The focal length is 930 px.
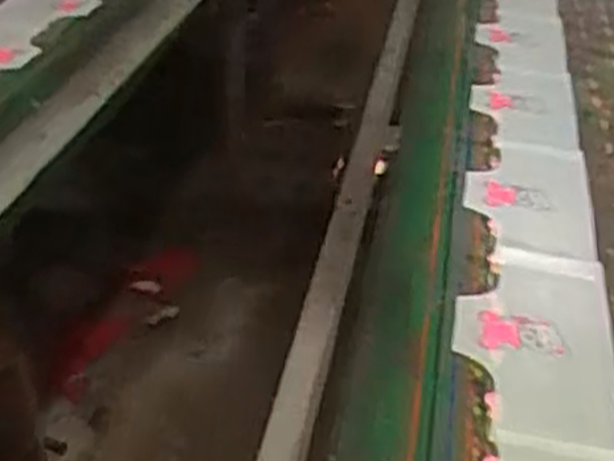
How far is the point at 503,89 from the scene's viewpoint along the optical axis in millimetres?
1399

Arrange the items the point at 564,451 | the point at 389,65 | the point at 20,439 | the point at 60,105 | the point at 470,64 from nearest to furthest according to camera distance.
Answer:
the point at 564,451 → the point at 60,105 → the point at 389,65 → the point at 470,64 → the point at 20,439

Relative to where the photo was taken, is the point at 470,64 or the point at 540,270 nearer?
the point at 540,270

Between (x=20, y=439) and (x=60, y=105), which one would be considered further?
(x=20, y=439)

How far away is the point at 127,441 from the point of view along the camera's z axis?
1.94 meters

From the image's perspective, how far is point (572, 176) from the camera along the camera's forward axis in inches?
45.72

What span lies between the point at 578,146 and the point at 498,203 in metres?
0.22

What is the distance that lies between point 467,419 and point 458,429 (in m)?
0.02

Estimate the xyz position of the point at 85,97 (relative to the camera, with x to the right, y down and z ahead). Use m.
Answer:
(-0.297, -0.179, 1.264)

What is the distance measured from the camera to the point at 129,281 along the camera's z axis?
2.44m

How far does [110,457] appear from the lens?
1908 mm

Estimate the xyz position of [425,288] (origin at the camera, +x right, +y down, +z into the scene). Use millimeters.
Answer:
(129, 63, 1005)

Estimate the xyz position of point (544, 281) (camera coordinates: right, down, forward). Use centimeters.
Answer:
(25.0, 5.4, 96.7)

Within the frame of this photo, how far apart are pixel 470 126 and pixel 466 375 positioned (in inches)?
20.86

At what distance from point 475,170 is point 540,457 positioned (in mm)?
507

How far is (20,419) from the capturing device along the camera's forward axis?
183.0 cm

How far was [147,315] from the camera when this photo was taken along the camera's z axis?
7.740 ft

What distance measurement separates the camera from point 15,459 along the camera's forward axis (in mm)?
1822

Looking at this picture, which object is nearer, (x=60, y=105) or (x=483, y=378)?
(x=483, y=378)

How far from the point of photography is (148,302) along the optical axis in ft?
7.90

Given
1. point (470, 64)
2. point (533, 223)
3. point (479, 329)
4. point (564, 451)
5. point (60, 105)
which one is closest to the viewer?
point (564, 451)

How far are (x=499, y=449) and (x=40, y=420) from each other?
4.465ft

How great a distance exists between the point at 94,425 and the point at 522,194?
3.888ft
